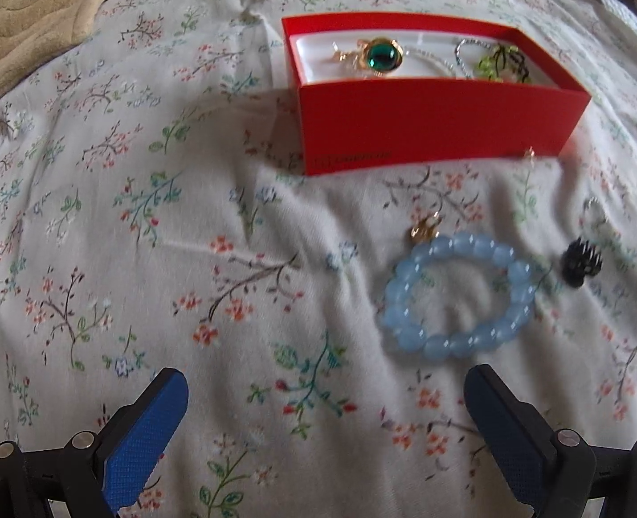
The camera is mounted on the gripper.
Input: What distance is the green stone at pixel x=382, y=57 from the camera at? In centimeters, please. Just the number.
Output: 15.7
Input: How far is the red box at pixel x=439, y=121 from me, looking through this camera? In centimeters, please. Just the number.
Output: 15.0
Input: how much further is pixel x=528, y=192 than pixel x=317, y=506 from the cam
In centimeters, please. Just the number.
Output: 6.3
Input: Identify the one closer to the camera: pixel x=473, y=460 or pixel x=555, y=332.
Output: pixel x=473, y=460
Input: At what distance from the camera does the floral sheet at pixel x=194, y=236 appear? In centimeters, please. Just the number.
Output: 15.7
Input: Estimate depth: pixel x=318, y=120. In centimeters, please. Just the number.
Output: 14.4
Input: Depth reading at pixel x=608, y=233? In centimeters, please. Just the number.
Output: 15.5
Input: From the viewpoint of this shot, is pixel x=244, y=312 under 9 cm away?
Output: No
